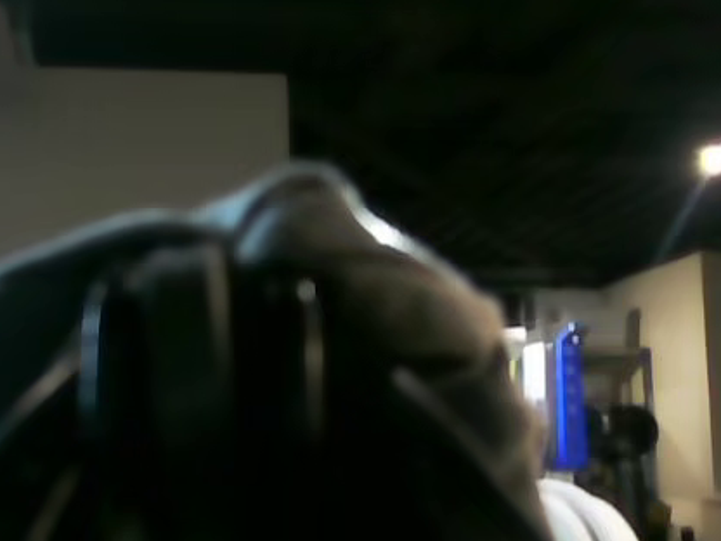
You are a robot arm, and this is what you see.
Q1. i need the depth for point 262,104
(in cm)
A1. approx. 452.0cm

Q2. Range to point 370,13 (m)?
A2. approx. 4.078m

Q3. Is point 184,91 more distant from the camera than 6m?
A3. no

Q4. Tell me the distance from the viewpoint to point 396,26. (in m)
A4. approx. 4.187m

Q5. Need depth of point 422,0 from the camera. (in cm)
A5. approx. 404.4cm

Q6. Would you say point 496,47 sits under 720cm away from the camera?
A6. yes

